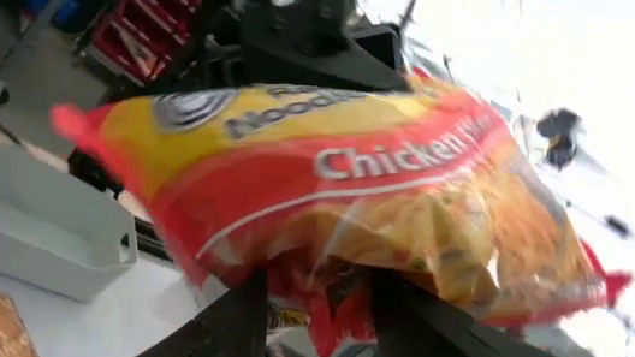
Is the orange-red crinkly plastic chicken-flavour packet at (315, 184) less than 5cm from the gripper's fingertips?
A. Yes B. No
A
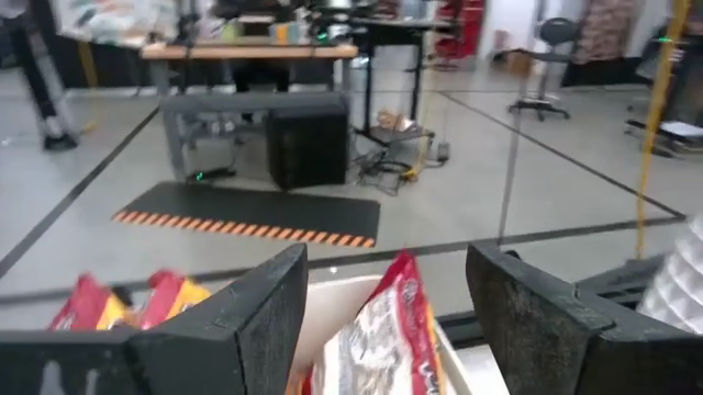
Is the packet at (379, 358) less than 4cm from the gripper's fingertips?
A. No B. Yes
A
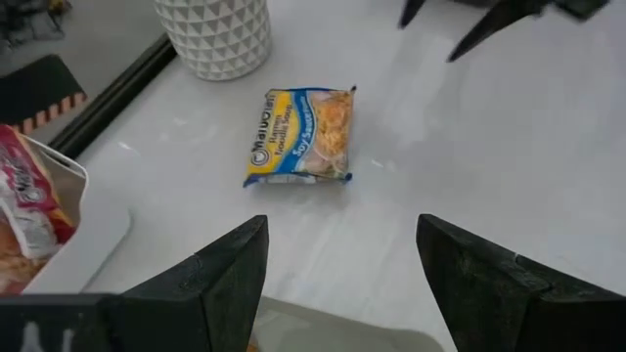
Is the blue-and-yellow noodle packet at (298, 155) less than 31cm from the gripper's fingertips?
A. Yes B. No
A
